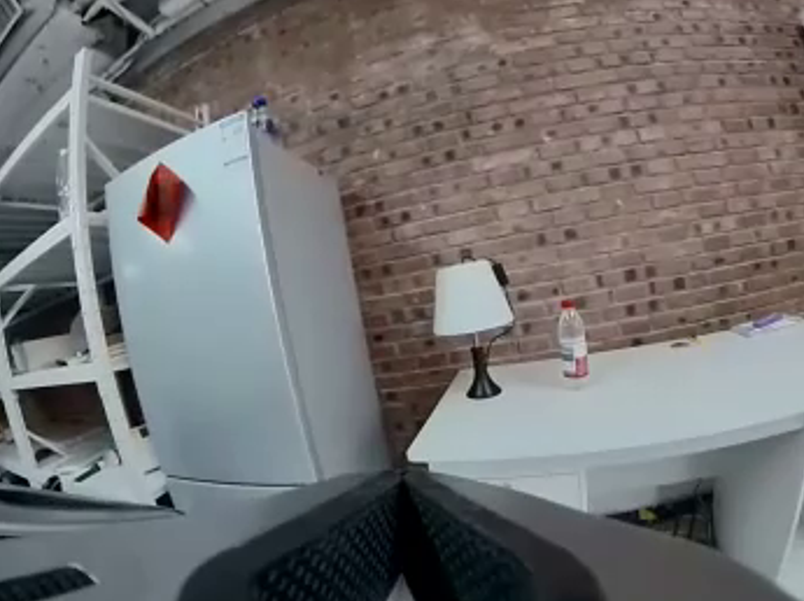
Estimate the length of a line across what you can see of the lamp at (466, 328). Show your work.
Real size ≈ 17.2 cm
Edges: (434, 328), (504, 328)
Size in pixels = 504 − 434 = 70 px
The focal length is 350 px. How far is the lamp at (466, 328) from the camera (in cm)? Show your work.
Distance from the camera = focal length × real size / size in pixels = 350 × 17.2 / 70 = 86.0 cm
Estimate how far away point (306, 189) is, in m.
0.94
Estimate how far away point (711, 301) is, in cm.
101.1
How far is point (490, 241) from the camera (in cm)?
116.7
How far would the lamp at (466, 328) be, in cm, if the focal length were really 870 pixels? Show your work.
Distance from the camera = focal length × real size / size in pixels = 870 × 17.2 / 70 = 213.8 cm
